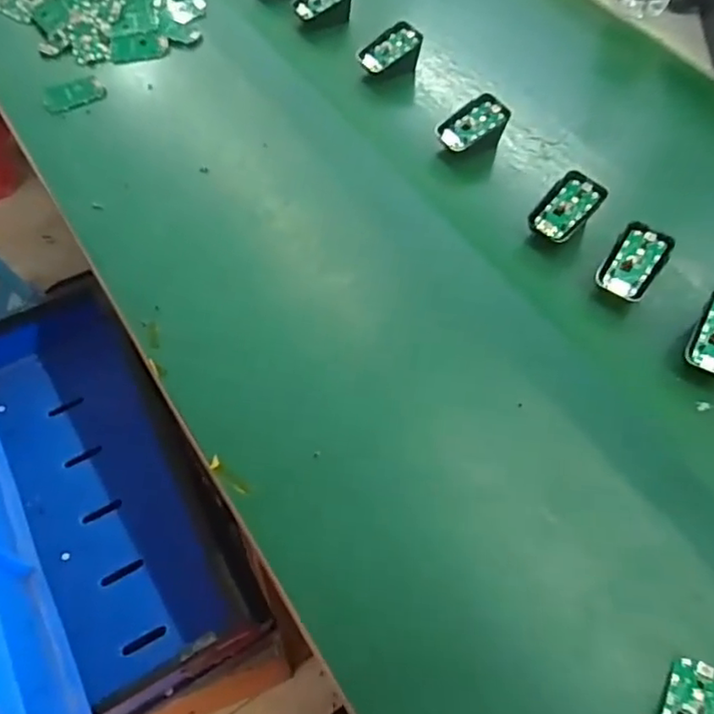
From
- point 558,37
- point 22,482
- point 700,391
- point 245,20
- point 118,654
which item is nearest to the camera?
point 700,391

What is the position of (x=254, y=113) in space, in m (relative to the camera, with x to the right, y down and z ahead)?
(-0.113, -0.268, 0.659)

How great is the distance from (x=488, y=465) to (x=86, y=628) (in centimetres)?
43.0

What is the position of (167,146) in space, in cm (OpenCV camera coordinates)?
(-19.7, -21.8, 62.0)

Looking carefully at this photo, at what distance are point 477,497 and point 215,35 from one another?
605 mm

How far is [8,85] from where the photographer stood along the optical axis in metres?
0.662

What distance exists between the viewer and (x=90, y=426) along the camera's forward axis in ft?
2.321

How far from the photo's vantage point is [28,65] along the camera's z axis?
2.238 ft

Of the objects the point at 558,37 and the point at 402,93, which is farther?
the point at 558,37

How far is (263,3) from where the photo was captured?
76.2cm

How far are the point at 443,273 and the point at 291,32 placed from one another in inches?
14.67

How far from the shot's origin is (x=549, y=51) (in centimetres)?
129.2

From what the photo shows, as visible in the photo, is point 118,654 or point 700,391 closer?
point 700,391

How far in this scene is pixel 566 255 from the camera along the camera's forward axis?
0.554 meters

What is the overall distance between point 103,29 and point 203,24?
11.4 centimetres

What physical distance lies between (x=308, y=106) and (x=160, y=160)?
178mm

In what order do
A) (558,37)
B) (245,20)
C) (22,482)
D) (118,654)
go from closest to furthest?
1. (118,654)
2. (22,482)
3. (245,20)
4. (558,37)

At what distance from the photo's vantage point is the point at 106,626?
597 millimetres

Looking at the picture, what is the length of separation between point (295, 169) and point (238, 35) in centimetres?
21.0

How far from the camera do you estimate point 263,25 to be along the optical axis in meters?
0.736

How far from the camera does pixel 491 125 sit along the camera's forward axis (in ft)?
1.974

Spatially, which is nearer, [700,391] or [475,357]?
[700,391]

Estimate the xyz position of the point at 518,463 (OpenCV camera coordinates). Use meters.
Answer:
(0.148, 0.098, 0.549)
